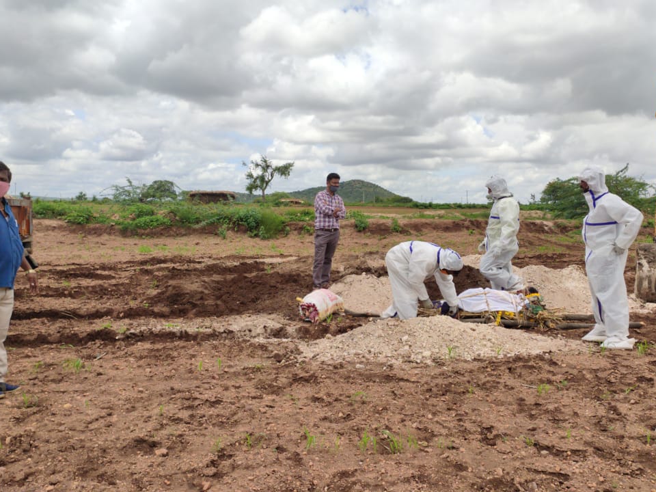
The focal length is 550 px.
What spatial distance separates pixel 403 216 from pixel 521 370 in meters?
17.3

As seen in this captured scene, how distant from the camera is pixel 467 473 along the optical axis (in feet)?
9.54

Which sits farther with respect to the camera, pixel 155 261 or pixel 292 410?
pixel 155 261

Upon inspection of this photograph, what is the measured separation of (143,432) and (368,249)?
476 inches

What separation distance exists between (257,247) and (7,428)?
12.5 metres

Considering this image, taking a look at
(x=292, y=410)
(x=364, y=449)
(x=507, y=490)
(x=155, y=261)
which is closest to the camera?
(x=507, y=490)

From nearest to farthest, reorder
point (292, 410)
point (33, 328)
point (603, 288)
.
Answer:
point (292, 410), point (603, 288), point (33, 328)

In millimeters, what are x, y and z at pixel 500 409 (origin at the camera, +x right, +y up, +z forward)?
(1207, -1145, 3764)

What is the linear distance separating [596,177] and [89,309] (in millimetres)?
6295

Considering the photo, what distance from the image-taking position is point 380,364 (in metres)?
4.85

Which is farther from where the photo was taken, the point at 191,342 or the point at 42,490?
the point at 191,342

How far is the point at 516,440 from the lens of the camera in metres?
3.29

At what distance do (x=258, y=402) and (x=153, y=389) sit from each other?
34.9 inches

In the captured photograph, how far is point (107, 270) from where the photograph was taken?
431 inches

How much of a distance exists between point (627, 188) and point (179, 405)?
16244mm

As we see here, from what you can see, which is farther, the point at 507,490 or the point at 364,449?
the point at 364,449

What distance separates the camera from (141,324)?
6.46 metres

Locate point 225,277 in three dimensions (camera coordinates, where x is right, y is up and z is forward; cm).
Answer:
(-178, -55, 957)

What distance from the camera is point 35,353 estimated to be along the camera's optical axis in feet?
17.5

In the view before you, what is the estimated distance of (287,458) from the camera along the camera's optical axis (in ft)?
10.2

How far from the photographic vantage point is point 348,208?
28325 millimetres

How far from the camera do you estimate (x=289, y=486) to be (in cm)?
283

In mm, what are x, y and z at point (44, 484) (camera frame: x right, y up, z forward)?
(-1460, -1234, 2900)
